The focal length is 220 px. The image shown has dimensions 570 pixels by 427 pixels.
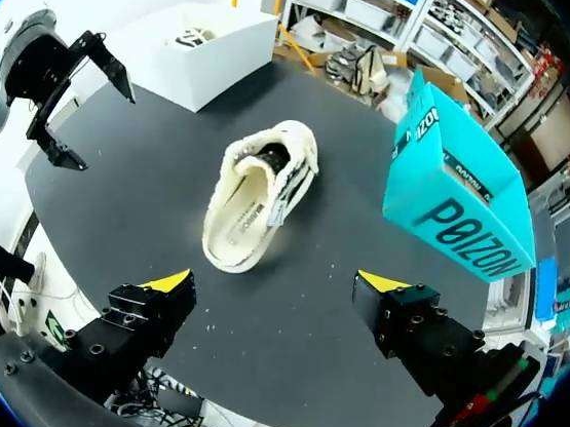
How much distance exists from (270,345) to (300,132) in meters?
0.304

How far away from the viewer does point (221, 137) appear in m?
0.363

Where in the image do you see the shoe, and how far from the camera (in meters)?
(255, 196), 0.295 meters

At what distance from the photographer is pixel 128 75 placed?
5.48 inches

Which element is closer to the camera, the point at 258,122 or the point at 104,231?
the point at 104,231

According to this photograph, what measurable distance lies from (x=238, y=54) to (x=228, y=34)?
72 millimetres

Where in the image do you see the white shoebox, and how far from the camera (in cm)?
[210, 42], 27.4 cm

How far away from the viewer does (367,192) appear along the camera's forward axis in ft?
1.211

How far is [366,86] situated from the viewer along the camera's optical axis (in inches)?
55.73

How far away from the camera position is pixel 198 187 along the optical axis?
319 millimetres

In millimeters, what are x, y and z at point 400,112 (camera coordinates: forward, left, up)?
(1364, -892, 756)

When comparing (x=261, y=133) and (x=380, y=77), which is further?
(x=380, y=77)

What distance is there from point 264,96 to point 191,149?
20.2 cm

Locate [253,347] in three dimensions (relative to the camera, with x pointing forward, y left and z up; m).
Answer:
(0.247, 0.040, -0.178)

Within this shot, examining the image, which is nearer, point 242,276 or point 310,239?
point 242,276

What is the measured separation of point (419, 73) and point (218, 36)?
4.813 ft

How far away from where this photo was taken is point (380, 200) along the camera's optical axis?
368 millimetres

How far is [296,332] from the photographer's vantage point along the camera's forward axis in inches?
10.39

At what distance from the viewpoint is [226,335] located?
247 mm
